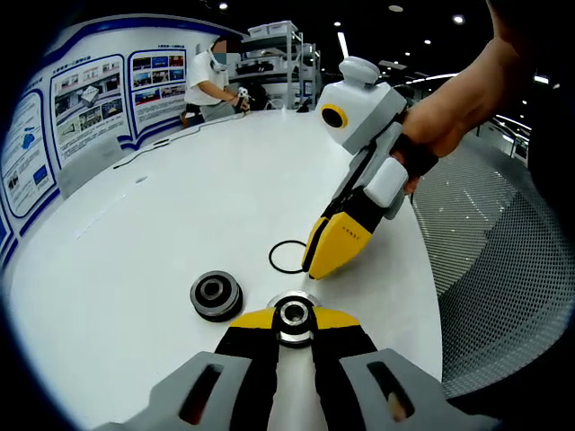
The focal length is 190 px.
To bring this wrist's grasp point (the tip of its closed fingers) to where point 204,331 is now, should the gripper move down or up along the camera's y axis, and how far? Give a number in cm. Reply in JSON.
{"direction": "down", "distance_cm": 3.1}

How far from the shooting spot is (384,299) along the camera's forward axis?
0.144 m

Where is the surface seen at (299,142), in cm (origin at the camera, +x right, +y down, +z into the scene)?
(2.4, -22.8, 52.5)

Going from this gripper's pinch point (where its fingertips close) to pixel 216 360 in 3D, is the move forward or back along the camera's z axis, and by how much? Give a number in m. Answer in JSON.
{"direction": "back", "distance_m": 0.065}

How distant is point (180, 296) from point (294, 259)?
0.118 m

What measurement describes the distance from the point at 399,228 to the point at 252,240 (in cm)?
18.3

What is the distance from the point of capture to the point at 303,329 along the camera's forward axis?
4.48 inches

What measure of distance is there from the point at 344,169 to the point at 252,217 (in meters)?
0.225

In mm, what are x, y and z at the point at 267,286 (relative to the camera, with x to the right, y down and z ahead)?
(-21, 59, 160)

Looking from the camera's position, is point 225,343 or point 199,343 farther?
point 199,343

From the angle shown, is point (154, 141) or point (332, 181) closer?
point (332, 181)

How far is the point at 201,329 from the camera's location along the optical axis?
4.86 inches

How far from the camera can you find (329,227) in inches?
5.06

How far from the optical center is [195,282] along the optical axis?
139 millimetres

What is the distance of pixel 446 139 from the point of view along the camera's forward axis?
0.130 m

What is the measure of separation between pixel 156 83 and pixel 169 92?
0.255 m

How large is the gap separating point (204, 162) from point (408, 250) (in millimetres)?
461

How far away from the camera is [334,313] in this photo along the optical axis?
9.4 cm

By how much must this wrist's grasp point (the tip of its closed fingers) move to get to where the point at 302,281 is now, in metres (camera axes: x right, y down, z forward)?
(0.006, -0.003, 0.049)

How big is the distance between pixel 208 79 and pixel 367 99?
1490mm

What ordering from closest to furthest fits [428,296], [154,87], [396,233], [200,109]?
1. [428,296]
2. [396,233]
3. [200,109]
4. [154,87]

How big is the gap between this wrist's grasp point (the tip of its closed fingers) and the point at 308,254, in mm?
49

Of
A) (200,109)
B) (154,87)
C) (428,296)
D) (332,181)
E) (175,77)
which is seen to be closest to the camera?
(428,296)

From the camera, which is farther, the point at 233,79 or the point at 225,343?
the point at 233,79

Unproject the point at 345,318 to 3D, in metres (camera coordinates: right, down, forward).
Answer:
(0.028, 0.050, 0.085)

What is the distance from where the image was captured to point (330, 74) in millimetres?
3557

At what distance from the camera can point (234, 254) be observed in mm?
190
